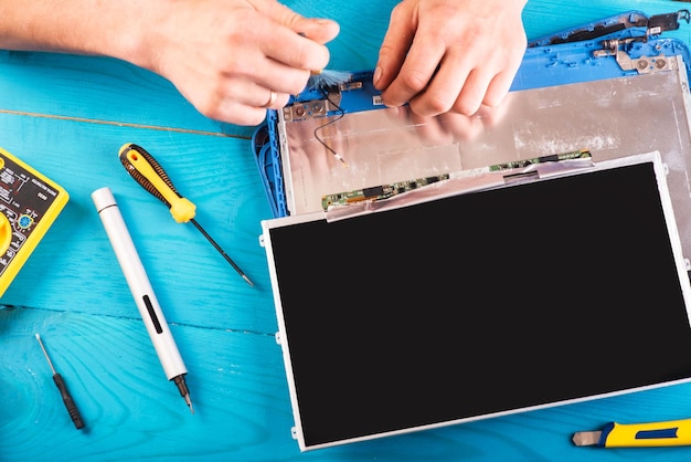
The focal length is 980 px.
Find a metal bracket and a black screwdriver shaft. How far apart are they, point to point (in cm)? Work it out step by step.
Metal bracket: at (635, 61), depth ≈ 63.1 cm
Black screwdriver shaft: at (63, 391), depth ≈ 63.4 cm
Offset across the image ≈ 42.5 cm
Depth offset = 63.4 - 63.1 = 0.3 cm
Distance = √(offset across the image² + depth offset²) = √(42.5² + 0.3²) = 42.5 cm
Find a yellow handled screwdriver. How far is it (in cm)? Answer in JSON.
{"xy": [166, 191], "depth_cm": 64.1}
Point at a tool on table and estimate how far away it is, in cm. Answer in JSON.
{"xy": [142, 290], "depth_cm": 63.5}
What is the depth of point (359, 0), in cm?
66.9
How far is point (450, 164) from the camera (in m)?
0.624
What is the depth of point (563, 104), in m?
0.628
